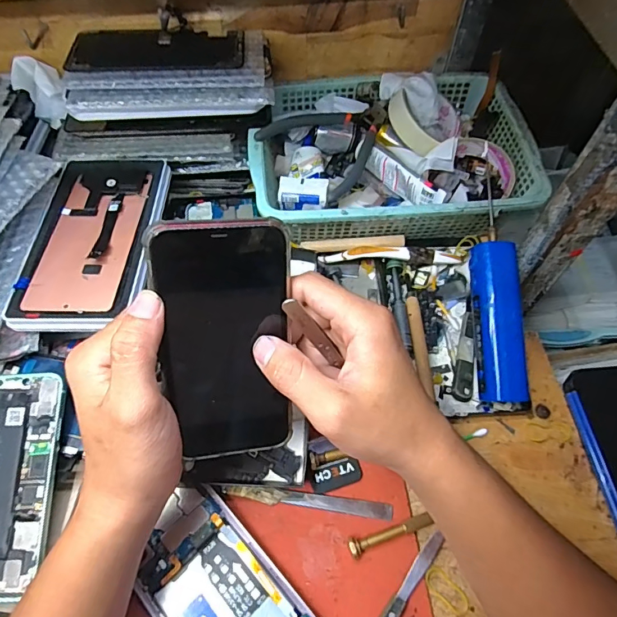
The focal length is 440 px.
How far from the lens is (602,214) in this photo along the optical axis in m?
0.296

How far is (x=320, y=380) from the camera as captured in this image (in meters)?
0.235

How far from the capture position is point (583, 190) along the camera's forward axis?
0.930 ft

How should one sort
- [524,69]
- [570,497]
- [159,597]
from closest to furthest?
[159,597] < [570,497] < [524,69]

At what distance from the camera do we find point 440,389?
38.1 cm

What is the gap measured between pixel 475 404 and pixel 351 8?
0.378 meters

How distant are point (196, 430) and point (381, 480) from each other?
0.503 feet

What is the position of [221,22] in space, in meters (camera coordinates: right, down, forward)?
(-0.082, -0.269, 0.417)

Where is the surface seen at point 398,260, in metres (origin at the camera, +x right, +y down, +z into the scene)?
(0.087, -0.046, 0.427)

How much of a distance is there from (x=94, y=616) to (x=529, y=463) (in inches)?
12.33

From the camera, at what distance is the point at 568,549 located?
0.249 m

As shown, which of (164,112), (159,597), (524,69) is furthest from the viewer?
(524,69)

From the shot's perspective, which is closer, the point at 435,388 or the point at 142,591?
the point at 142,591

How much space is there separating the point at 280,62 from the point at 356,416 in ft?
1.271

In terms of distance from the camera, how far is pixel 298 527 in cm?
32.6

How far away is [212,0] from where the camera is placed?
40.3 centimetres

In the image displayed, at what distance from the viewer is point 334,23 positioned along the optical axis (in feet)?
1.402

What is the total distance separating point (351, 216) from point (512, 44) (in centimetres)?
74.2

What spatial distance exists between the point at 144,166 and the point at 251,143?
105 mm

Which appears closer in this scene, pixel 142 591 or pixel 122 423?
pixel 122 423

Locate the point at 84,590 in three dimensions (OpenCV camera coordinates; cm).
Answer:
(-11.6, 14.6, 23.0)

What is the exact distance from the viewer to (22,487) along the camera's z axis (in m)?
0.312
